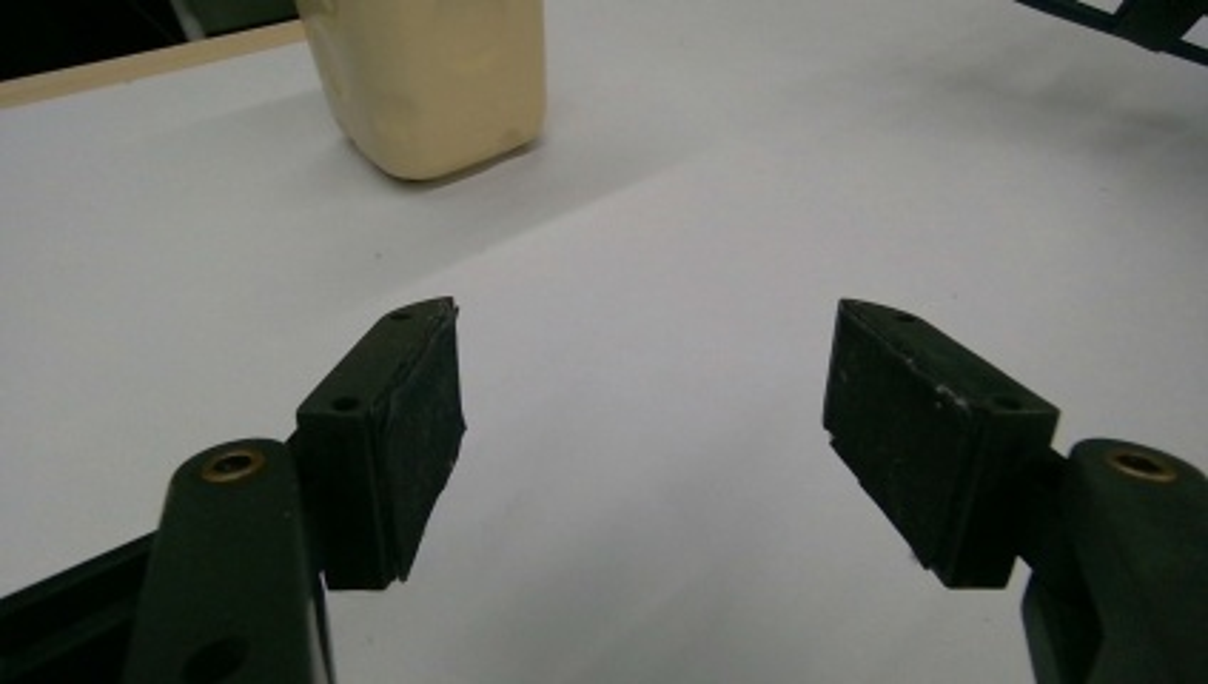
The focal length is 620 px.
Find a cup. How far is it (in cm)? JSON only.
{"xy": [428, 78], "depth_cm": 23.2}
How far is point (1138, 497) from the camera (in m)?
0.06
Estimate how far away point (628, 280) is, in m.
0.23
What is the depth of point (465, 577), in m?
0.15
